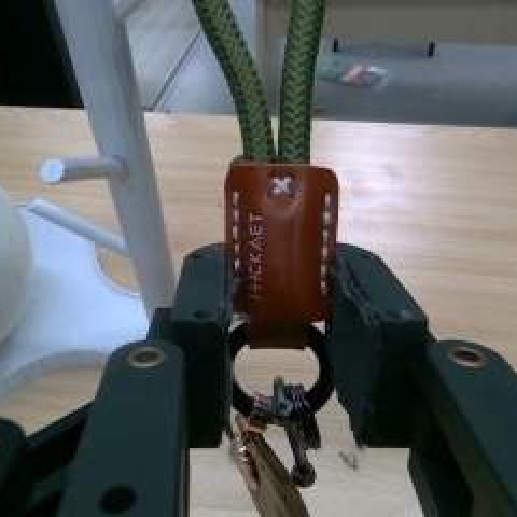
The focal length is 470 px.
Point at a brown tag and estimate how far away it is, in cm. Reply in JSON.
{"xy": [281, 197], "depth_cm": 9.1}
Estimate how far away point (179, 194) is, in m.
0.38
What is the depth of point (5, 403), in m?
0.26
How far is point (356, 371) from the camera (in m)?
0.08
